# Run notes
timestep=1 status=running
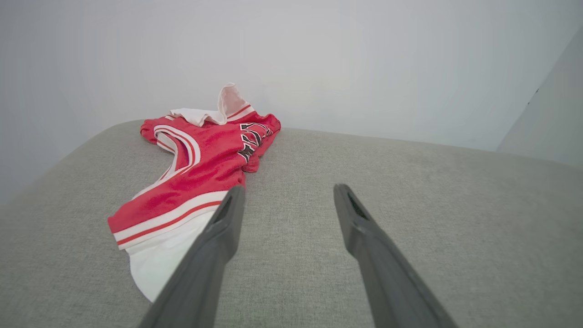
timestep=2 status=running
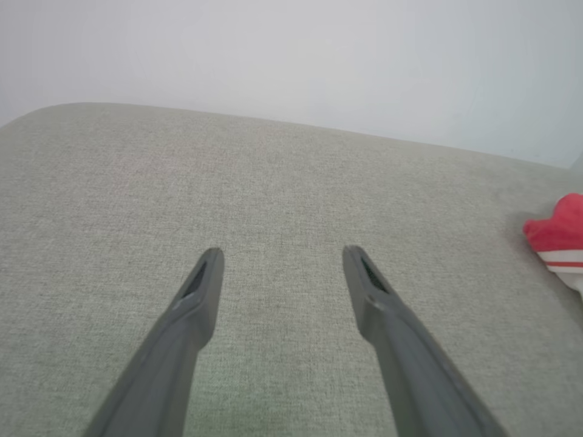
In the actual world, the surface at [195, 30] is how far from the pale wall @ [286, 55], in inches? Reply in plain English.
Roughly 5.8in in a straight line.
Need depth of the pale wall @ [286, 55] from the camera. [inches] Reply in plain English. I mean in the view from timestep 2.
19.0in or so.
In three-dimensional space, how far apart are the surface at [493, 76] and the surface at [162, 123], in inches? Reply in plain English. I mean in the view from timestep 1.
Best guess: 30.3in.
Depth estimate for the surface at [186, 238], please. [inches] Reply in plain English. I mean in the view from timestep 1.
8.0in from the camera.
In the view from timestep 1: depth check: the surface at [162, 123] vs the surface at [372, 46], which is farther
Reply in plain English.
That would be the surface at [372, 46].
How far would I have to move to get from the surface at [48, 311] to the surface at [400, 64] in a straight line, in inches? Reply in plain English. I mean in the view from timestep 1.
That's roughly 26.8in.
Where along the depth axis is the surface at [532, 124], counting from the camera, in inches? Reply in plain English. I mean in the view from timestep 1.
About 25.3in.
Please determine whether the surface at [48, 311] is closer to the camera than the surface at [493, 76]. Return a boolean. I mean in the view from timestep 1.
True
